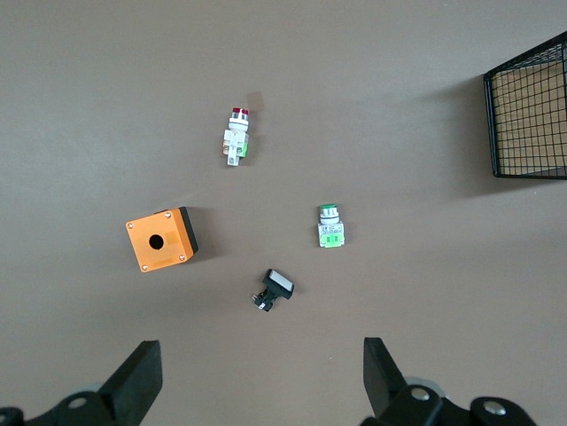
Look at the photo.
The gripper tips — how far from the orange box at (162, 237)? No need to be exact. Write numbers in words.
fourteen inches
